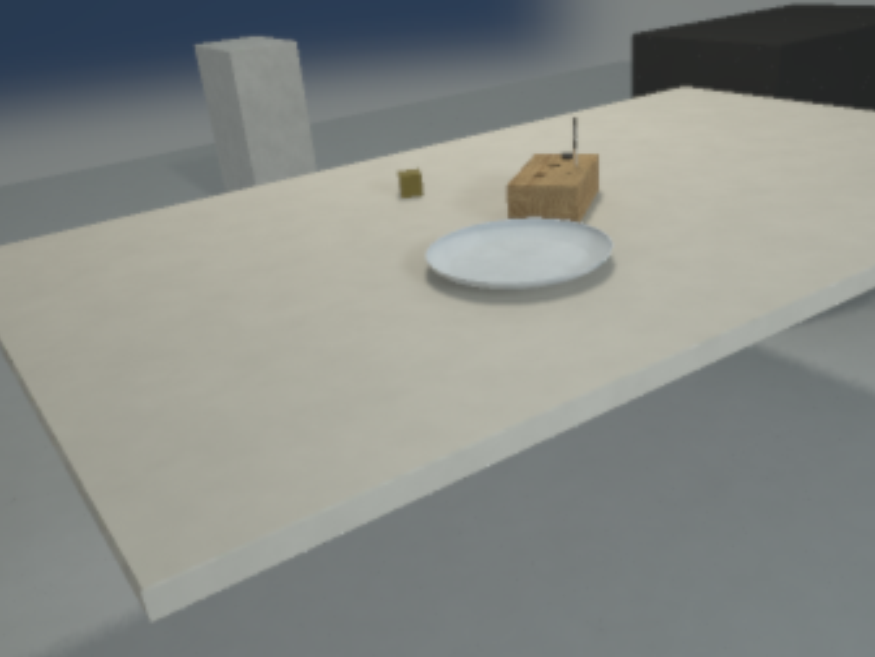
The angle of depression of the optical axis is 24 degrees.
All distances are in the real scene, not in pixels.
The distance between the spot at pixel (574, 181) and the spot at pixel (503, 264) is 198 mm.
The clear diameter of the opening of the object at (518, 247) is 228 mm.
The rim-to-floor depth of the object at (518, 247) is 19 mm.
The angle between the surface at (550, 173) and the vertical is 89 degrees.
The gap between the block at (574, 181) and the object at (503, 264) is 33 mm.
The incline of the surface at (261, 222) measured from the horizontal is 0 degrees.
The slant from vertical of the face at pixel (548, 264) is 85 degrees.
